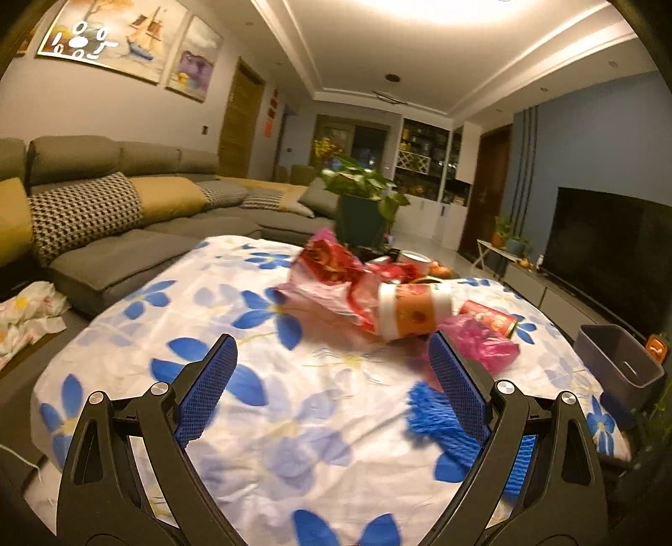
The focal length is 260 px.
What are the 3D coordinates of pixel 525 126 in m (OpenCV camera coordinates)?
(2.590, -1.921, 2.324)

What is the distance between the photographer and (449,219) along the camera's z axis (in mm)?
4412

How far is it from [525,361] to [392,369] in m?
0.208

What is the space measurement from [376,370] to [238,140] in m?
3.523

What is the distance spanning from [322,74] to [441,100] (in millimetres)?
2152

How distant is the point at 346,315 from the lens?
0.280 m

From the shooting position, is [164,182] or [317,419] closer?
[317,419]

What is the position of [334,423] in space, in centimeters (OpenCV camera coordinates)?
(0.0, 12.6, 18.1)

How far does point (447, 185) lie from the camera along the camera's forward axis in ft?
15.065

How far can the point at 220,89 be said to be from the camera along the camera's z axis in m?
2.081

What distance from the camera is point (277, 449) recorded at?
149 millimetres

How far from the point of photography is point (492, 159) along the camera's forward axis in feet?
11.049

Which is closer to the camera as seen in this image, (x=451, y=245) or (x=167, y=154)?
(x=167, y=154)

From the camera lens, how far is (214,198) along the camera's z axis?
1.786m

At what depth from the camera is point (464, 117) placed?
3617 millimetres

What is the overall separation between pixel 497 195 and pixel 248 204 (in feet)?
11.358

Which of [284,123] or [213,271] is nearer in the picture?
[213,271]

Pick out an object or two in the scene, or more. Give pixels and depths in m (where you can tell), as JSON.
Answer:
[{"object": "grey bin", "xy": [618, 361]}, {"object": "red can", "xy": [489, 317], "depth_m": 0.293}, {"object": "blue foam net", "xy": [437, 420]}, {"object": "tipped paper cup", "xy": [414, 309], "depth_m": 0.269}, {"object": "TV", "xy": [609, 248]}, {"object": "potted plant", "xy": [366, 210], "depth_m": 0.753}]
